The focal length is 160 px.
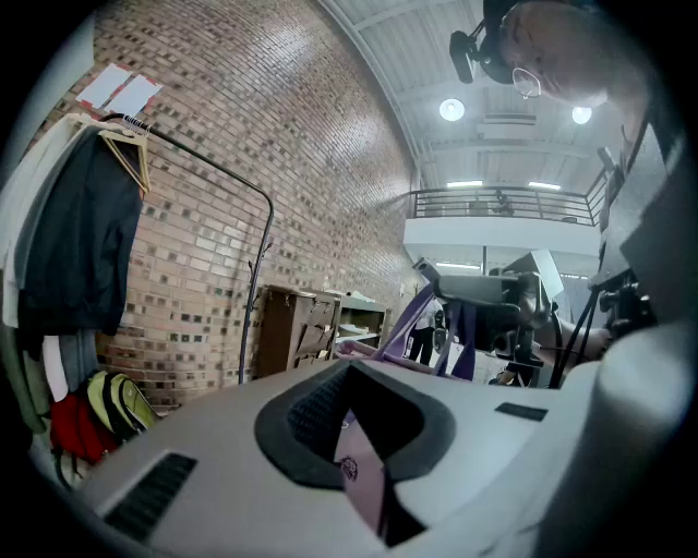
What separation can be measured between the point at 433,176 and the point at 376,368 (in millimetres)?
6321

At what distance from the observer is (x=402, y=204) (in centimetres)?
357.6

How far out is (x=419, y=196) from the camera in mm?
4070

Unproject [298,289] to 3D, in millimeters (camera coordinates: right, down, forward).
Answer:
(-449, 87, 1362)

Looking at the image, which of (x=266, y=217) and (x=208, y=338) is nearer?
(x=208, y=338)

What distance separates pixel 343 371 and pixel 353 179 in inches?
88.11

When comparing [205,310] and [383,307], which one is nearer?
[205,310]

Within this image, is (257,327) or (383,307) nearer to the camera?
(257,327)

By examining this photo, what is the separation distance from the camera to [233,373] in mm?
911

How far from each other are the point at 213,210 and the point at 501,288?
121.7 centimetres

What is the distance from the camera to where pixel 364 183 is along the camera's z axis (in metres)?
2.125

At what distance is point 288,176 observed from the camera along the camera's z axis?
1.148 metres

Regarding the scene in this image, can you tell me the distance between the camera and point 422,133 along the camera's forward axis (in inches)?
151.85

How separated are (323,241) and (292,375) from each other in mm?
1559

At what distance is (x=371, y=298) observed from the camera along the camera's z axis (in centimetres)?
257.6

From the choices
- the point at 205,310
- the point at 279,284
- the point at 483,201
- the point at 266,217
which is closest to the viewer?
the point at 205,310

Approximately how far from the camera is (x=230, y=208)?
2.761 feet

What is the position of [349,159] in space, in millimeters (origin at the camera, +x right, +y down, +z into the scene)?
(-20, -1488, 1783)

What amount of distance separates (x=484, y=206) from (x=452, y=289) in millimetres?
4666

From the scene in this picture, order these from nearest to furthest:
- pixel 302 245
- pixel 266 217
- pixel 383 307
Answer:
pixel 266 217 → pixel 302 245 → pixel 383 307

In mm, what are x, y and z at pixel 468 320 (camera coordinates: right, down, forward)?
(147, 53, 179)

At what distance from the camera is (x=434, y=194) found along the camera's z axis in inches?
155.35

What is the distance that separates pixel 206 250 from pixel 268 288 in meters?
0.491
